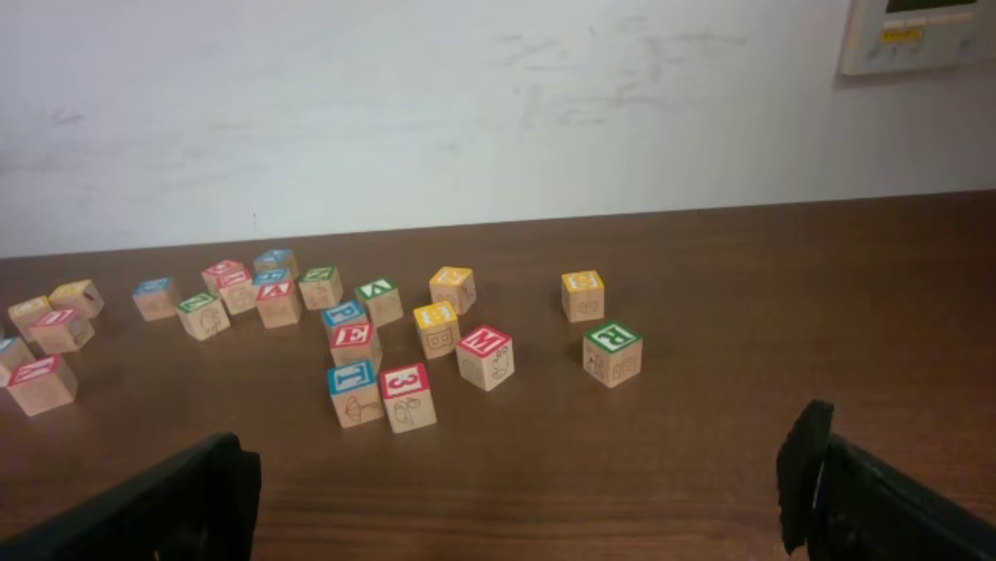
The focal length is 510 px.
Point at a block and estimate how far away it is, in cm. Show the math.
Pixel: (613, 343)
Edges: (584, 367), (641, 339)
Apparent size = √((641 - 584)² + (367 - 339)²) = 64 px
Actual size ≈ 4.6 cm
Depth = focal length × actual size / apparent size = 510 × 4.6 / 64 = 36.7 cm
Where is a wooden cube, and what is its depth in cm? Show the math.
Pixel: (406, 391)
Edges: (400, 367), (415, 428)
Apparent size = √((415 - 400)² + (428 - 367)²) = 63 px
Actual size ≈ 4.1 cm
Depth = focal length × actual size / apparent size = 510 × 4.1 / 63 = 33.2 cm
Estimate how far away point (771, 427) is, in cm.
31.0
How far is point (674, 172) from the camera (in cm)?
58.9
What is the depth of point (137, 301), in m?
0.490
